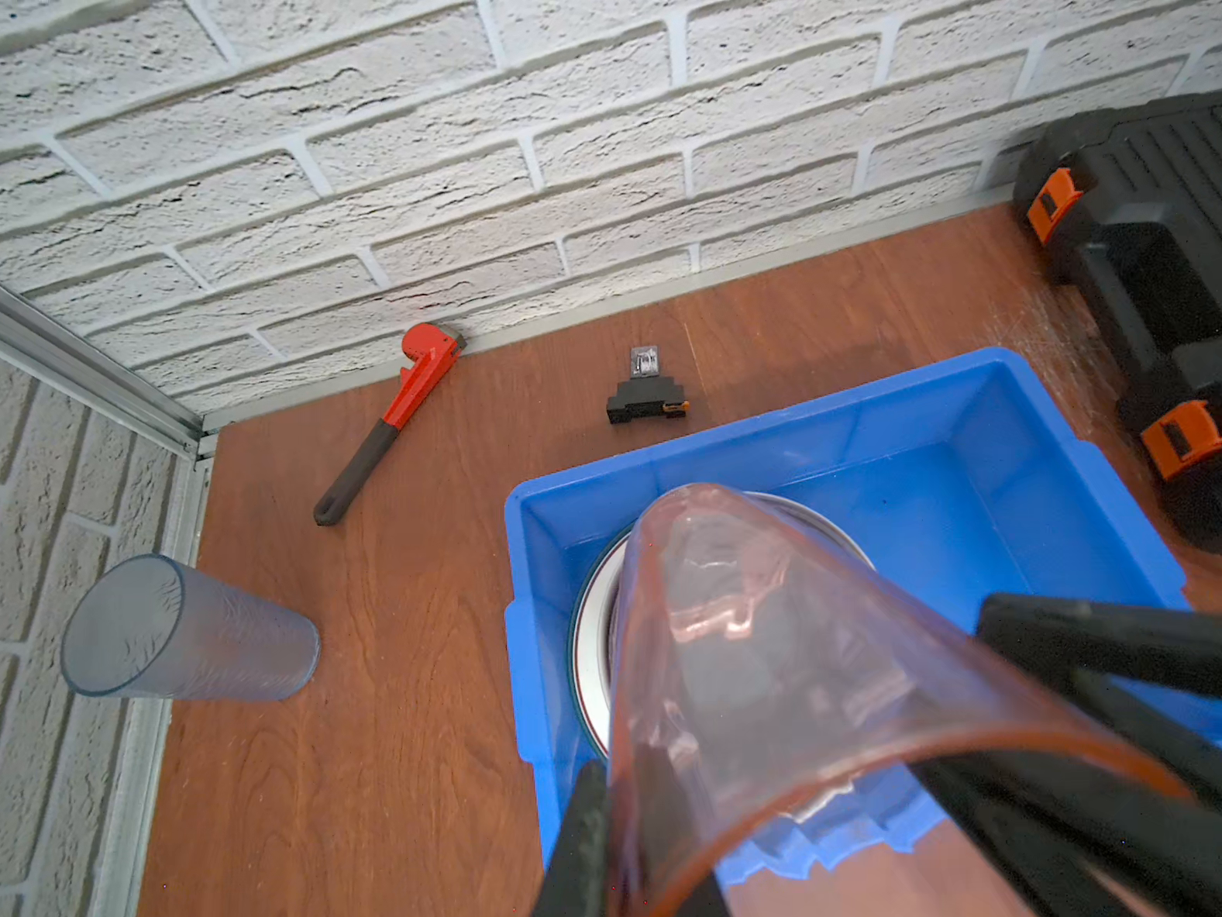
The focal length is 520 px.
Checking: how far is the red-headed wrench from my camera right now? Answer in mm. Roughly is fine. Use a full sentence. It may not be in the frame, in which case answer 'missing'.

In this image, the depth of the red-headed wrench is roughly 524 millimetres.

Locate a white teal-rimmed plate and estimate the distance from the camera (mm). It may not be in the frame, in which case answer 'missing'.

(590, 645), 369 millimetres

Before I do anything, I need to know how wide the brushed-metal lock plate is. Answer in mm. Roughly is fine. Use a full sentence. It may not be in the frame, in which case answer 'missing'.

missing

